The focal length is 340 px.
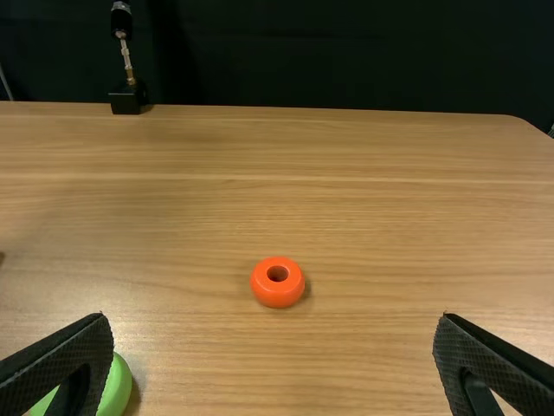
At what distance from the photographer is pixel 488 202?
0.391 metres

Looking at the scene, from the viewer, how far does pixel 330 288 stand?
0.930ft

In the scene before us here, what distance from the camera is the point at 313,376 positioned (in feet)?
0.736

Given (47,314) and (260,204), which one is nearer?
(47,314)

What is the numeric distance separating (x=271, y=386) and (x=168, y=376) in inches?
2.69

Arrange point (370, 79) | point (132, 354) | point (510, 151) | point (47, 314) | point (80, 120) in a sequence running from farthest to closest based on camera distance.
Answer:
point (370, 79) → point (80, 120) → point (510, 151) → point (47, 314) → point (132, 354)

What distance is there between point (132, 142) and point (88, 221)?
0.174 meters

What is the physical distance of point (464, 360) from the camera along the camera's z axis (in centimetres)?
7.9

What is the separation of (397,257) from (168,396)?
0.732 ft

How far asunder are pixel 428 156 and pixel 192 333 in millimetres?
398

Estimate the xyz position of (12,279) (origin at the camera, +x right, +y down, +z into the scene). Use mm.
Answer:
(-218, 59, 279)

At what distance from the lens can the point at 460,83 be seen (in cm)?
67.2

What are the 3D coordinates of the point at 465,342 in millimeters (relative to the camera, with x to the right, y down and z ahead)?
(46, 32, 79)

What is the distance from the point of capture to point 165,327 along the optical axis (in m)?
0.250

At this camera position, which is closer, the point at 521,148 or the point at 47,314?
the point at 47,314

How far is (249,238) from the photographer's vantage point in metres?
0.329

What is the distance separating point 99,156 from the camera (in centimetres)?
44.5

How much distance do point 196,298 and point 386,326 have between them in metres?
0.150

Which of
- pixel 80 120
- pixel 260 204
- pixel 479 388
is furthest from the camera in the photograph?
pixel 80 120

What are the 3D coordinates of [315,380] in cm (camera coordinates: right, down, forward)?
(2.9, 11.4, 22.2)

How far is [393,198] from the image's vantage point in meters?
0.391

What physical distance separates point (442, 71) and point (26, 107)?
76.9cm

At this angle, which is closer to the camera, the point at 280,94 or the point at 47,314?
the point at 47,314
